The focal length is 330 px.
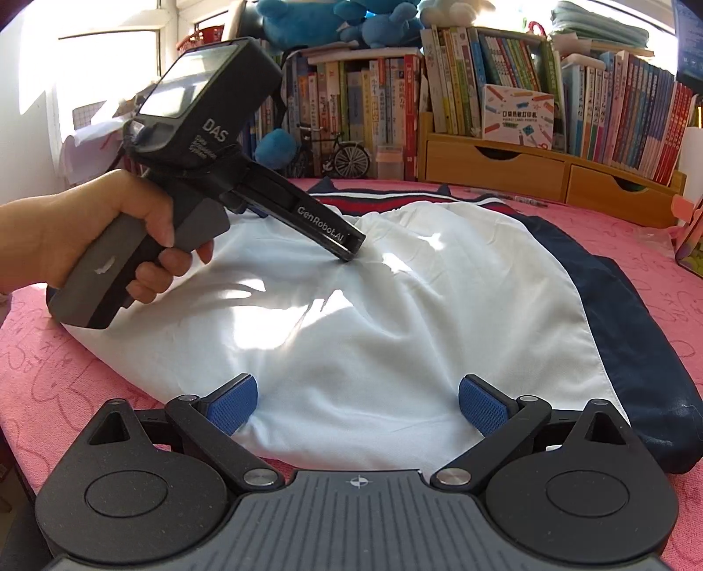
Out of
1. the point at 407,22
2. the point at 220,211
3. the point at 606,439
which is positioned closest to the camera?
the point at 606,439

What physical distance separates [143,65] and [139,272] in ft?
3.12

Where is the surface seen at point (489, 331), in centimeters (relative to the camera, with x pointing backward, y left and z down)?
(-16.6, -7.0, 1.5)

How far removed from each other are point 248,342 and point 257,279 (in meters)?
0.05

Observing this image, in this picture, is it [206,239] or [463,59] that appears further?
[463,59]

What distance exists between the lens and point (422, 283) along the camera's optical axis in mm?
183

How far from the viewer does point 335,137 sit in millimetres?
544

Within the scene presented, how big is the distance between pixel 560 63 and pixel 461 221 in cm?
44.6

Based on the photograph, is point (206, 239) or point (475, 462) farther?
point (206, 239)

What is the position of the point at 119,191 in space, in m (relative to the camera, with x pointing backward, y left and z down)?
(-0.125, 0.119, -0.055)

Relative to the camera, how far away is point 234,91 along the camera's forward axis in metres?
0.12

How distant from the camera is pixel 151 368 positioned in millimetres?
150

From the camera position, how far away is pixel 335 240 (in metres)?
0.20

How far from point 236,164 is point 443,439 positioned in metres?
0.16

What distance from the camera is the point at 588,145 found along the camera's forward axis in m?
0.40

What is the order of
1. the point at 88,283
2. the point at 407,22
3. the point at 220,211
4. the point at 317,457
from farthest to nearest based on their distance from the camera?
the point at 407,22, the point at 220,211, the point at 88,283, the point at 317,457

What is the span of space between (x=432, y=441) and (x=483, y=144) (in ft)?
1.59

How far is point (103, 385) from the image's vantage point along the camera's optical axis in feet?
0.51

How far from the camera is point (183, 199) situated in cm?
15.8

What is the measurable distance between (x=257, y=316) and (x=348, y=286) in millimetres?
56

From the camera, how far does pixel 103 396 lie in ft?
0.49

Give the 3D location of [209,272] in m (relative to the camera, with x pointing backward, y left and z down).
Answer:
(-0.202, 0.098, -0.020)

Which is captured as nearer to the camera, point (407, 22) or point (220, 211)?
point (220, 211)
